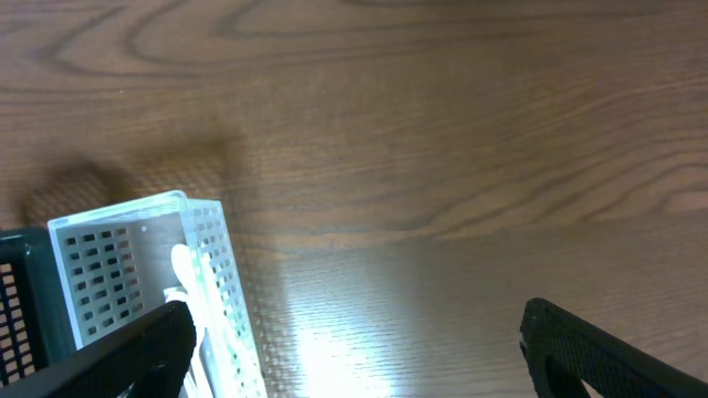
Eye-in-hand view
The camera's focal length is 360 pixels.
Q1. how far left-right is the white basket near (x=114, y=241) relative to the hand
A rough figure will do.
A1. Just about 24 centimeters to the left.

Q2. Along the approach axis only, how far from the fingertips to the white basket near (x=114, y=241)? A rough figure will do.
A2. 23 centimeters ahead.

